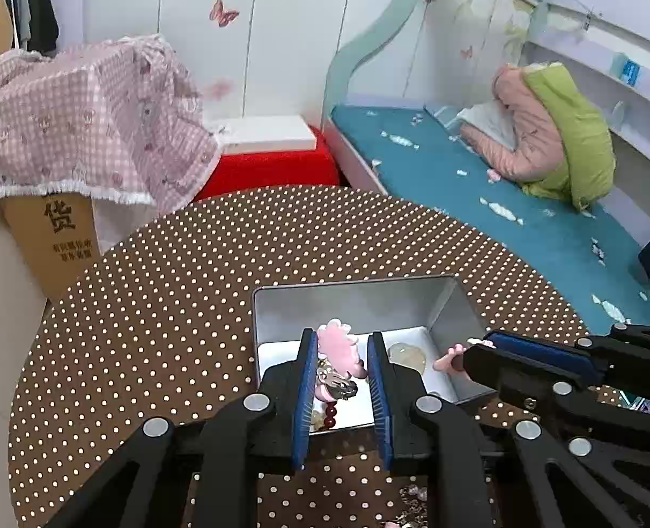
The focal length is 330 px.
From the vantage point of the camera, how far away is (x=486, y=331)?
0.192m

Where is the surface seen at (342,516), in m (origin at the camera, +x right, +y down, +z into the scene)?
(0.009, 0.158, 0.160)

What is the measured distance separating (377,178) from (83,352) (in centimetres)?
98.8

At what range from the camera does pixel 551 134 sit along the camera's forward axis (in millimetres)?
957

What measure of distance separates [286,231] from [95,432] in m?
0.266

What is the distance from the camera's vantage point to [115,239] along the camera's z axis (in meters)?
0.789

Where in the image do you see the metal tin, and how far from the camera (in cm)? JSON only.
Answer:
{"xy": [454, 321], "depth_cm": 22.9}

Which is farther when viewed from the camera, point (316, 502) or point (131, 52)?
point (131, 52)

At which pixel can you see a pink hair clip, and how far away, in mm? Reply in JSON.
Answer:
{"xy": [336, 347], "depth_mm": 129}

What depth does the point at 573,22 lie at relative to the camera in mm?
1004

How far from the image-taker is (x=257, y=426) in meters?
0.073

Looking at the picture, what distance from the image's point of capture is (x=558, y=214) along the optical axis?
3.405 feet

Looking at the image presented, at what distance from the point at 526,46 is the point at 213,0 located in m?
1.691

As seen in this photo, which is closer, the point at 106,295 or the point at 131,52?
the point at 106,295

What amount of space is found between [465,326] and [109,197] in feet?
2.578

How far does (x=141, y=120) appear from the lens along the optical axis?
0.893m

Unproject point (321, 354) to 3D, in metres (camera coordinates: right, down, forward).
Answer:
(-0.002, 0.037, 0.129)

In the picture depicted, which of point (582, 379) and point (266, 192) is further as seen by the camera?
point (266, 192)

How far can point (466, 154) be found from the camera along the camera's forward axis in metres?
1.271
